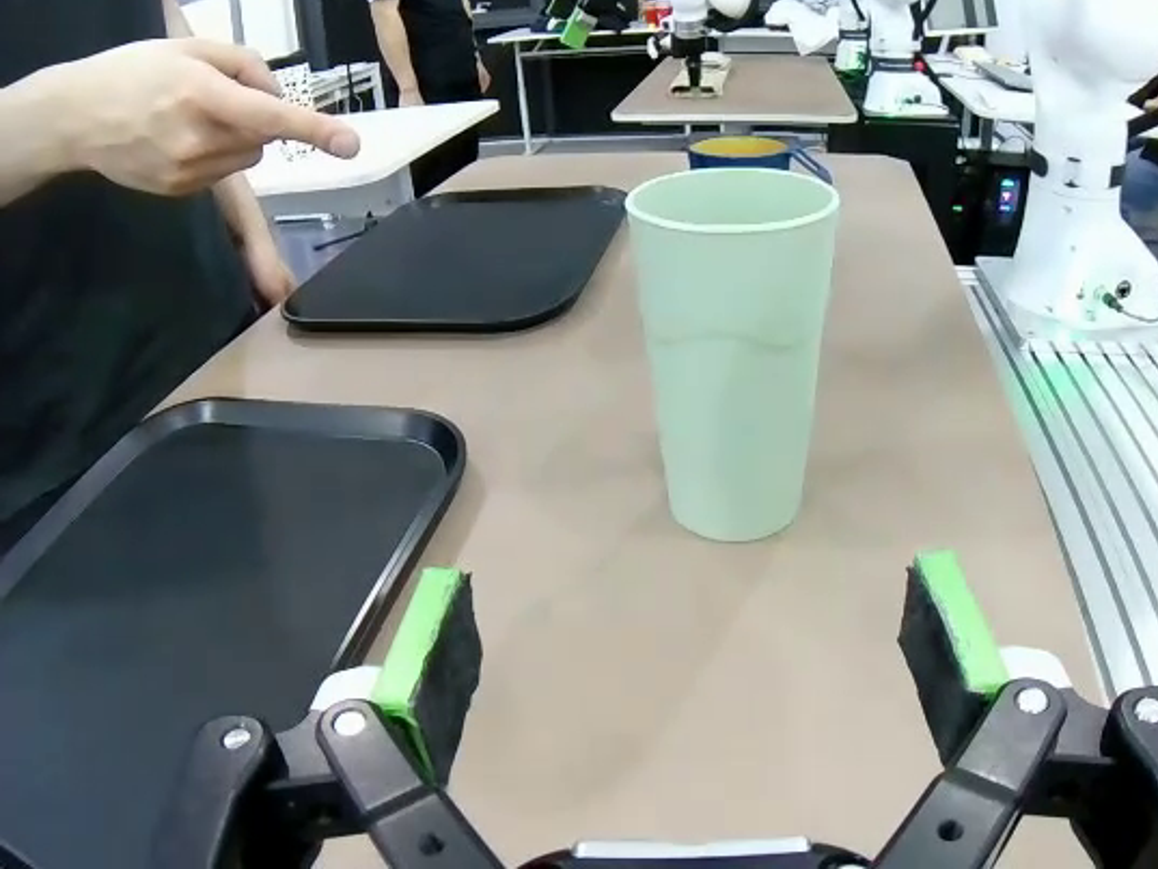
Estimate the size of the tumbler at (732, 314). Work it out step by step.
Actual size ≈ 17.3 cm
Endpoints: (732, 169), (732, 540)
Size in the image = 540 - 169 = 371 px
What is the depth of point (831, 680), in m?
0.291
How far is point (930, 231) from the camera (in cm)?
73.3
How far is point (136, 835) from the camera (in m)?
0.205
